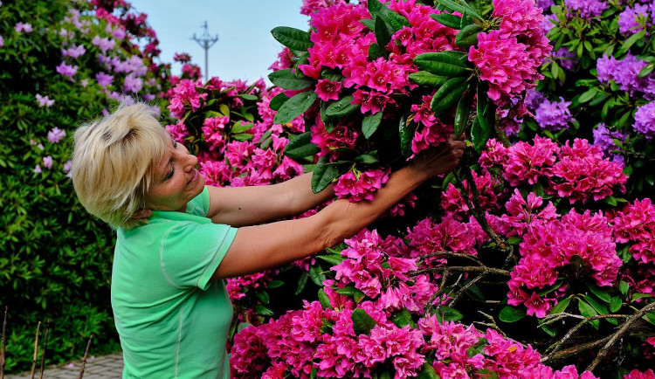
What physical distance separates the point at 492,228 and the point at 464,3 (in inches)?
44.7

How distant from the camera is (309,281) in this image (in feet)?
8.34

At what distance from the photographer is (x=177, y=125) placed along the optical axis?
3211 millimetres

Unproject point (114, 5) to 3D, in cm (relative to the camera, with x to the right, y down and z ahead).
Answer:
(-343, -297, 921)

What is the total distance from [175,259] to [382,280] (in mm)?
631

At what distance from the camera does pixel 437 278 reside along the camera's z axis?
2.14 m

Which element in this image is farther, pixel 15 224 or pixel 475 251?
pixel 15 224

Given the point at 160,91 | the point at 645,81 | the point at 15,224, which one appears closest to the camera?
the point at 645,81

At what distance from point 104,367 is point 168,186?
13.5 feet

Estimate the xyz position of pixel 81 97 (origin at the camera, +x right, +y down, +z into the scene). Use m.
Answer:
(-2.31, -0.87, 5.37)

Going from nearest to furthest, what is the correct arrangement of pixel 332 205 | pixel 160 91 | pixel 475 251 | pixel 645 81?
pixel 332 205
pixel 475 251
pixel 645 81
pixel 160 91

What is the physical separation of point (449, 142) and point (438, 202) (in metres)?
0.85

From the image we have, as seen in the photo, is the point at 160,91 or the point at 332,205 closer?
the point at 332,205

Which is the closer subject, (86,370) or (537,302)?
(537,302)

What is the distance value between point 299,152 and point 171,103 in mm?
1523

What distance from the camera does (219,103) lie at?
3291 millimetres

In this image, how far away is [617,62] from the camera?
2975 mm

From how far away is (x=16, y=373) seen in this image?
4.98 m

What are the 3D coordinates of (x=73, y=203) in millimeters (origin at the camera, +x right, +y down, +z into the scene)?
(-2290, 130, 5152)

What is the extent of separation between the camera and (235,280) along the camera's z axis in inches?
98.8

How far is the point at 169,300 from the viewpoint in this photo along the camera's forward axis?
6.01 ft

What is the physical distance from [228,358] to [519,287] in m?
1.16

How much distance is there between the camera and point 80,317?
17.6 ft
